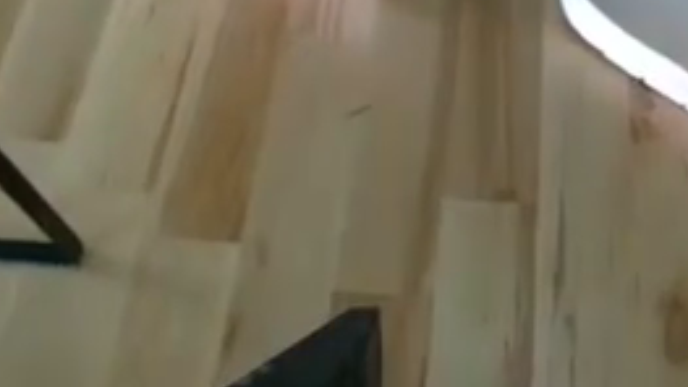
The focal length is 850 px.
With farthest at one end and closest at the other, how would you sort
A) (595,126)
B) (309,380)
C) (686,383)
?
(595,126) > (686,383) > (309,380)

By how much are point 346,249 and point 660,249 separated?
14.3 cm

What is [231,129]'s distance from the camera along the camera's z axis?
42.0 centimetres

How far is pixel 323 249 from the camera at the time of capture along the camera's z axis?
1.265 ft

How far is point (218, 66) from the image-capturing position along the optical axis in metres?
0.439

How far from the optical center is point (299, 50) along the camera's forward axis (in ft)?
1.441

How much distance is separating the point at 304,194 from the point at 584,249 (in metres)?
0.131

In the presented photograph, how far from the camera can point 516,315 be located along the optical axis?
36.2 centimetres

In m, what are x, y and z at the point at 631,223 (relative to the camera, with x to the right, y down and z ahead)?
(0.133, 0.014, 0.377)

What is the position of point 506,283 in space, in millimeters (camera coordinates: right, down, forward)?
(72, 40, 369)

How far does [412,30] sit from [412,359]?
175mm

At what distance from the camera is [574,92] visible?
1.358 feet

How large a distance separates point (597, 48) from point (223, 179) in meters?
0.197

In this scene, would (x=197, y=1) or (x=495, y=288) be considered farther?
(x=197, y=1)

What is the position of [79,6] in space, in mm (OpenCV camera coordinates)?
(-131, -95, 463)

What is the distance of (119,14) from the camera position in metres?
0.459

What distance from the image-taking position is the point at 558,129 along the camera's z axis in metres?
0.405

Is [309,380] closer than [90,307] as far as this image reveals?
Yes

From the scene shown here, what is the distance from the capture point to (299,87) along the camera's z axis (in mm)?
429

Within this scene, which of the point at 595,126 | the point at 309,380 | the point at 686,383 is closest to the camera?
the point at 309,380

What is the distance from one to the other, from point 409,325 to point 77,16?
236mm

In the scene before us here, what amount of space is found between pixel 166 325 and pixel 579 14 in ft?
0.804
